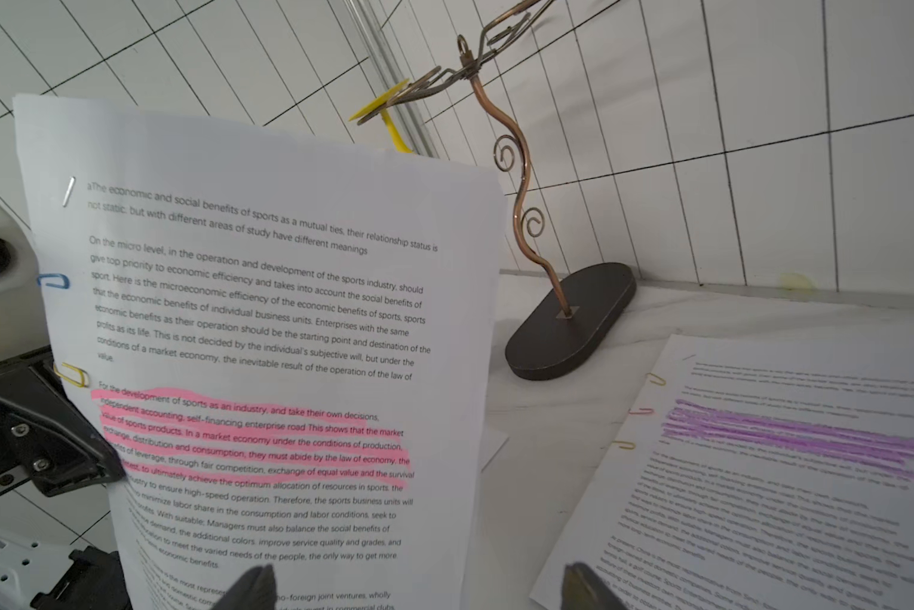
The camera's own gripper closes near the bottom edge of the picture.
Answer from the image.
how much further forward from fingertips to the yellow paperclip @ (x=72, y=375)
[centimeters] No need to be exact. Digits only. 8
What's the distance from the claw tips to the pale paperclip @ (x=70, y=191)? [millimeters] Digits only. 159
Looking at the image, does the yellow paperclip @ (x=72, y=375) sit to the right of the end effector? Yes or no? No.
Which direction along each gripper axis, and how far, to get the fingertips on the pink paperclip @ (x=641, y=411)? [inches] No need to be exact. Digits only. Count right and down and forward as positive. [+9, +5, +10]
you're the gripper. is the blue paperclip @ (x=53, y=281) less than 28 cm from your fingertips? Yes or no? Yes.
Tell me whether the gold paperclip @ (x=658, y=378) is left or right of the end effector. right
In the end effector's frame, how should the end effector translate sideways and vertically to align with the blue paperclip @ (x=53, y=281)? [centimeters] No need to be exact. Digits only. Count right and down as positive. [-14, -4]
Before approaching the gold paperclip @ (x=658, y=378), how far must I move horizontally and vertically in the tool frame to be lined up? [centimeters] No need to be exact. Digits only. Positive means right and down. [+25, +11]
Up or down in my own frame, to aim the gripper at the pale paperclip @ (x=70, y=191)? up
